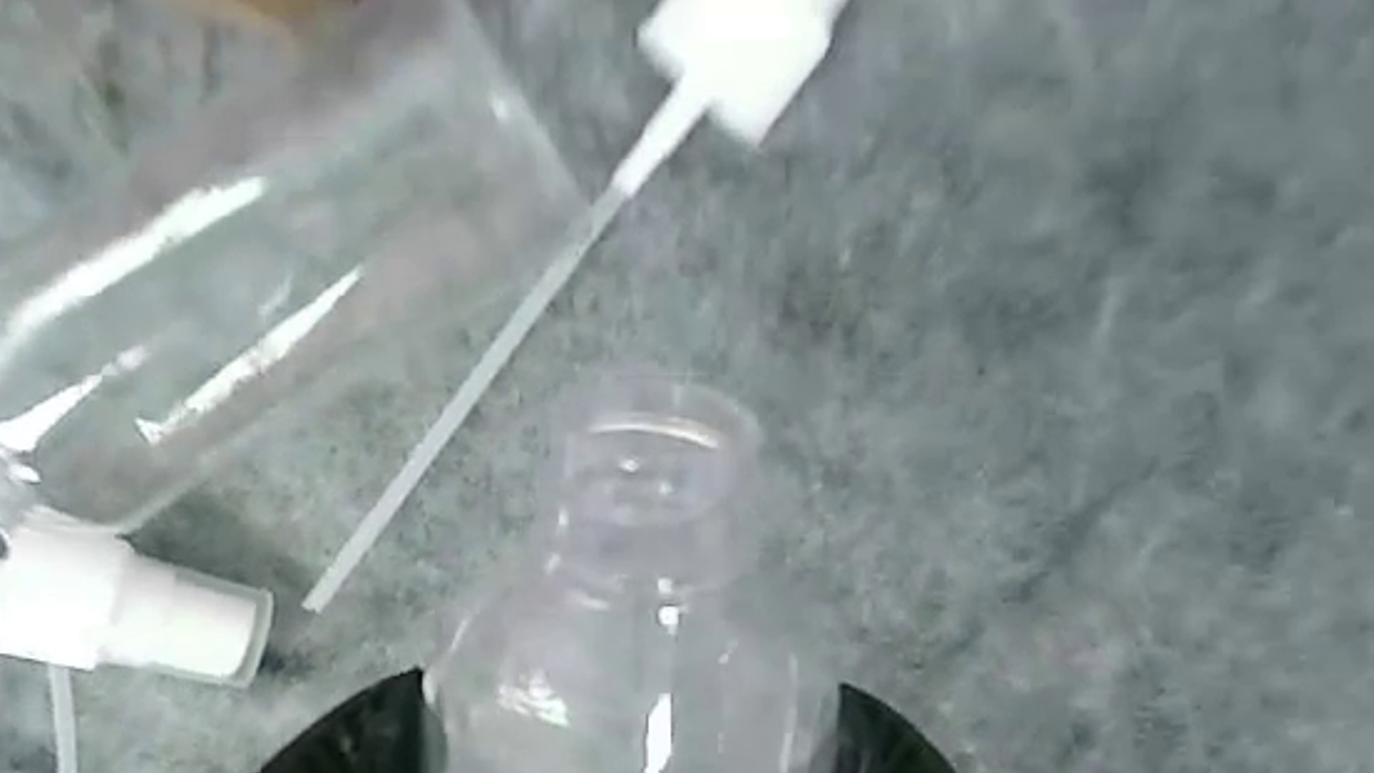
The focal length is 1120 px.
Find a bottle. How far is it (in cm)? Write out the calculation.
Position in the image: (321, 224)
Opposite edges: (117, 190), (272, 406)
Apparent span = √((272 - 117)² + (406 - 190)²) = 266 px
True span ≈ 4.3 cm
Depth = focal length · true span / apparent span = 1120 · 4.3 / 266 = 18.1 cm
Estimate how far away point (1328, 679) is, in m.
0.20
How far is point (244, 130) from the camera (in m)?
0.18
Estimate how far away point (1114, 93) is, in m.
0.18
